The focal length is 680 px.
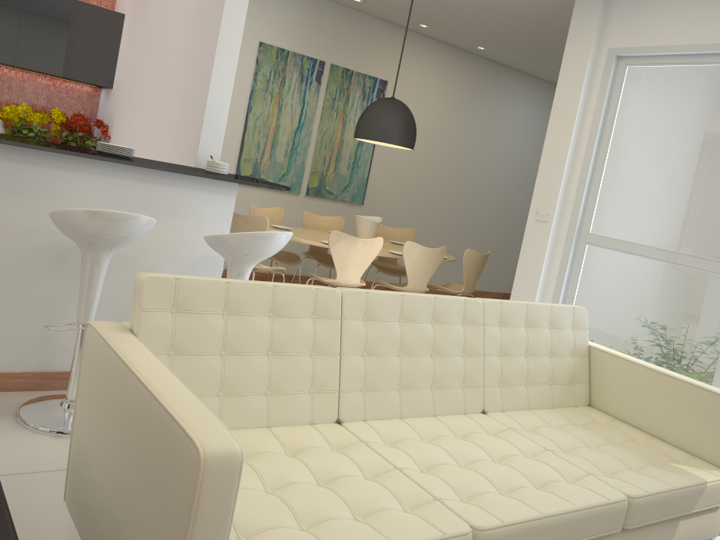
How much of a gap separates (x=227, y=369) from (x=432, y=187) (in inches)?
266

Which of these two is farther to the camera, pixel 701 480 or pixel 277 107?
pixel 277 107

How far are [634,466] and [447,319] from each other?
941mm

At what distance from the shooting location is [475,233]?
9408 mm

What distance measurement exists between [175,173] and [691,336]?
3523 mm

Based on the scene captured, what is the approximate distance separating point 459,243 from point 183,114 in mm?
5458

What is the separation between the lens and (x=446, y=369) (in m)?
2.91

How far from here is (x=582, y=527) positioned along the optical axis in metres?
2.31

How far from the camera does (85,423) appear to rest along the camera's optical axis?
2.09 m

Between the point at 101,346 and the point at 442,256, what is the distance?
172 inches

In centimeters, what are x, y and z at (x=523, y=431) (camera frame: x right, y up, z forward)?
(69, -68, 293)

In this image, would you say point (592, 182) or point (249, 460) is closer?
point (249, 460)

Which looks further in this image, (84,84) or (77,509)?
(84,84)

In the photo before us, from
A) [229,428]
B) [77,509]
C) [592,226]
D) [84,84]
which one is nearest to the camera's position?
[77,509]

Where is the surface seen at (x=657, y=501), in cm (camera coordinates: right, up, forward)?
(109, -84, 257)

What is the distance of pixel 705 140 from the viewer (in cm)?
465

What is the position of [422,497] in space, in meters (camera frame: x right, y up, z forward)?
(0.19, -0.69, 2.13)

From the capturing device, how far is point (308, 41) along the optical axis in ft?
23.8

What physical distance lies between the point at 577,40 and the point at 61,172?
4045mm

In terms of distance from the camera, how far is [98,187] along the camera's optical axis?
3.35 metres

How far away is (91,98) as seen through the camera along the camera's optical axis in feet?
20.1

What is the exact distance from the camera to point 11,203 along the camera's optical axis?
3142 mm

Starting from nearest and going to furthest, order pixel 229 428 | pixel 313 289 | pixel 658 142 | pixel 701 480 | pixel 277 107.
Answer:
pixel 229 428 < pixel 313 289 < pixel 701 480 < pixel 658 142 < pixel 277 107
